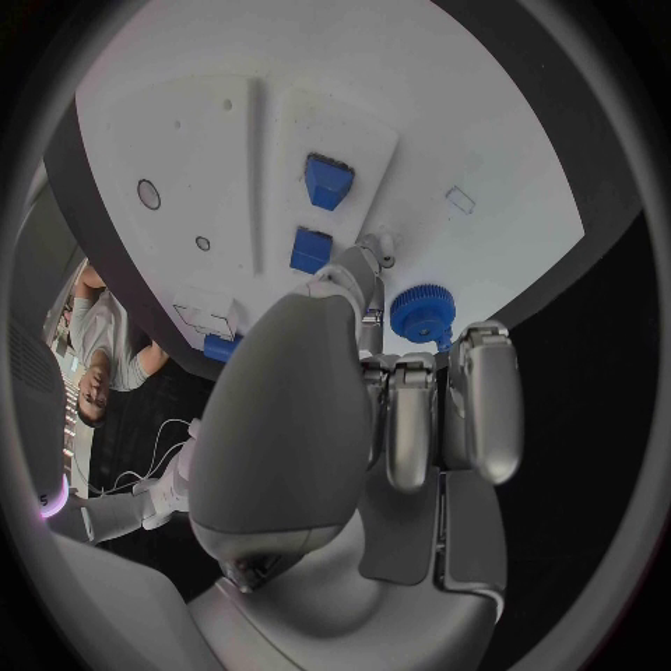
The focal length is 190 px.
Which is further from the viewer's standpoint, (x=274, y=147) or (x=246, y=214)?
(x=246, y=214)

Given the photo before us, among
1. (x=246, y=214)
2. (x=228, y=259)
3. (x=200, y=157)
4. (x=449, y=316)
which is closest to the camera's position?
(x=200, y=157)

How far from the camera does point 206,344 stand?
0.220 metres

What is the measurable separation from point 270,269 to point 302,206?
6.3 centimetres

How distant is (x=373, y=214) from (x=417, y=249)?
0.037 metres

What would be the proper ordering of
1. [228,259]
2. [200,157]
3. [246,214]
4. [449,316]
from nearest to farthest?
[200,157] → [246,214] → [228,259] → [449,316]

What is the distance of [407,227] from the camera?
0.342ft

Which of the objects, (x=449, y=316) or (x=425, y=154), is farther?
(x=449, y=316)

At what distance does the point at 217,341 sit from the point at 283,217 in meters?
0.190

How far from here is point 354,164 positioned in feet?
0.242

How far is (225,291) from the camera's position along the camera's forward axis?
168 mm

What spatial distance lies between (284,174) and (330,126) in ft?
0.099

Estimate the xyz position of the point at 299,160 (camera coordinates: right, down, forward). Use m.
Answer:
(-0.018, -0.067, 0.074)

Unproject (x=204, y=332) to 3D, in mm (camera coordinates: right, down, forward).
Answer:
(-178, -6, 217)

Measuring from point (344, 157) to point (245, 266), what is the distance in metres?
0.097

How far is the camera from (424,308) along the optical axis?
0.469 ft

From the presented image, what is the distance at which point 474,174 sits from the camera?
0.070 metres

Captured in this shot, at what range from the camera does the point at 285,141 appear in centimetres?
6.7

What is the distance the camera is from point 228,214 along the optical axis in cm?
9.6

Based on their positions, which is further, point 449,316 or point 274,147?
point 449,316

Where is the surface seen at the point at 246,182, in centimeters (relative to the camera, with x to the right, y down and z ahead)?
(-4.8, -6.6, 8.1)

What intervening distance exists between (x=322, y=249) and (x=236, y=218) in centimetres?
5.7

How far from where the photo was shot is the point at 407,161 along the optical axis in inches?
2.96
